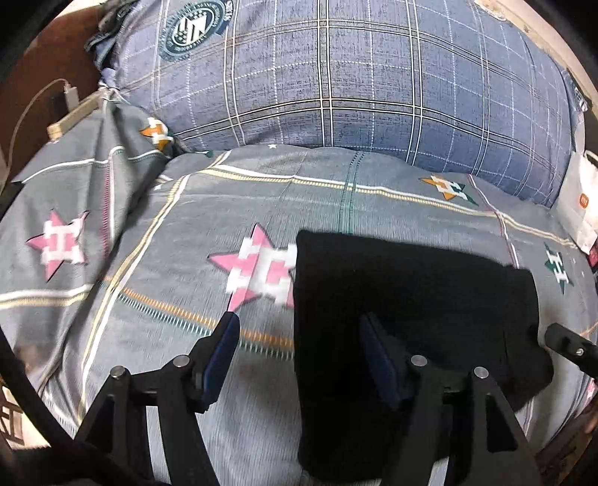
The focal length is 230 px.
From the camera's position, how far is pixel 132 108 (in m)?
0.290

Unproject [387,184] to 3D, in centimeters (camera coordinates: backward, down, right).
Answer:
(-28.3, -9.8, 12.1)

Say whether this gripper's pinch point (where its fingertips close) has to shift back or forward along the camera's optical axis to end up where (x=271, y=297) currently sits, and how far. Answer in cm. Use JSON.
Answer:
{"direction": "forward", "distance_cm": 5.4}

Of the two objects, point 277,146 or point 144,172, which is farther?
point 277,146

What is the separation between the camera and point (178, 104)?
31.3 centimetres

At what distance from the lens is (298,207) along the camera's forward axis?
0.250 meters

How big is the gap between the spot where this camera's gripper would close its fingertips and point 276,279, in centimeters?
6.8

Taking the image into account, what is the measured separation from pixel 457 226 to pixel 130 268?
389mm

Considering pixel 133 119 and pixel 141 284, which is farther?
pixel 133 119

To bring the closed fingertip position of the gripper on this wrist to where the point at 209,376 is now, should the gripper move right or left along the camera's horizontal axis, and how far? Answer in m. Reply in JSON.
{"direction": "left", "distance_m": 0.031}

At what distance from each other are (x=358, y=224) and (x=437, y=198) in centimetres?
14.4

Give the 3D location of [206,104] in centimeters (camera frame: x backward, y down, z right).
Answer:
(-31.7, -26.9, -16.2)

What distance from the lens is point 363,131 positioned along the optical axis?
33.5 cm

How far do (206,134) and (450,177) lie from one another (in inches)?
17.98

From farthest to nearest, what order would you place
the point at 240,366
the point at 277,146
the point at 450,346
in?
the point at 277,146
the point at 240,366
the point at 450,346

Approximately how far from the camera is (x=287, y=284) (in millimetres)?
191

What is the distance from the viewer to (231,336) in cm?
10.1

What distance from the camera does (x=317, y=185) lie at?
0.277m

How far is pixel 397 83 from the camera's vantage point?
10.65 inches

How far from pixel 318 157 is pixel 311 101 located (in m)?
0.107

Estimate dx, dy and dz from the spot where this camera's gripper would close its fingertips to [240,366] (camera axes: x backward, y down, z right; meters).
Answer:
(-0.022, 0.046, -0.042)

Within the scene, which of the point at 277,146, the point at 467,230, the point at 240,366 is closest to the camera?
the point at 240,366

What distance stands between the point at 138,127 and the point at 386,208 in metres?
0.438

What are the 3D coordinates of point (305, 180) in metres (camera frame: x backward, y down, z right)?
(-0.284, -0.099, 0.010)

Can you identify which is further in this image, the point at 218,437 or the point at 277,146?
the point at 277,146

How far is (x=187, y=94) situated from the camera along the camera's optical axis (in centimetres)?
30.3
